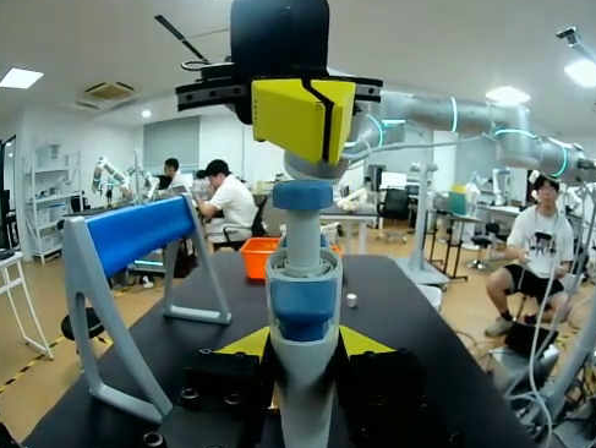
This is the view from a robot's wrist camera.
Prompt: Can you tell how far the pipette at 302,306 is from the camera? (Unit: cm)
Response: Roughly 8.4cm.

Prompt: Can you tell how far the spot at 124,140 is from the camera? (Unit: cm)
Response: Roughly 496.3cm.

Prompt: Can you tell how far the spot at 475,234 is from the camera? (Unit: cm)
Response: Roughly 371.2cm.

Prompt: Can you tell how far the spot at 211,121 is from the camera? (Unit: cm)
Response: Roughly 546.0cm.

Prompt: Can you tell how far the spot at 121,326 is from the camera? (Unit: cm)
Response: Roughly 21.7cm.

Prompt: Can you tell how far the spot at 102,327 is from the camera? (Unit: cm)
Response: Roughly 100.8cm.

